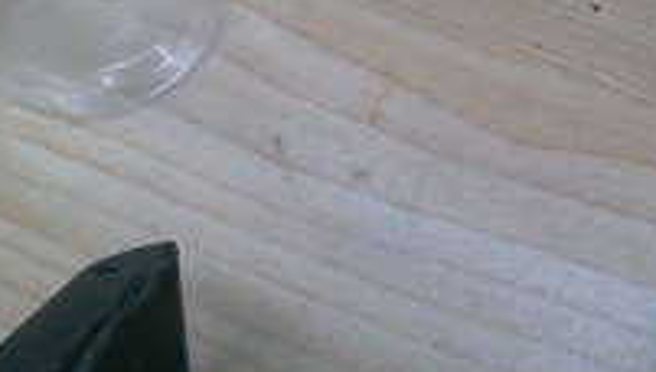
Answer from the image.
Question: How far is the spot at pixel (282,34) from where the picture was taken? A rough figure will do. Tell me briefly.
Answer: Close to 5in.

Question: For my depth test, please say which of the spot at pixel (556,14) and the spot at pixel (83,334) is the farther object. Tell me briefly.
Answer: The spot at pixel (556,14), by depth.

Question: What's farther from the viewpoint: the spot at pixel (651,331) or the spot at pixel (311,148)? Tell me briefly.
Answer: The spot at pixel (311,148), I'd say.

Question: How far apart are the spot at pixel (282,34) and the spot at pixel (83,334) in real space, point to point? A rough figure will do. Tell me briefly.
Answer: 3in

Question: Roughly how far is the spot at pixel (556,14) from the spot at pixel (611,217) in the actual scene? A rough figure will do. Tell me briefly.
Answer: Close to 2in.

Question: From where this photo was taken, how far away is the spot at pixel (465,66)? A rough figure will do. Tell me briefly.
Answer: 5in or so.

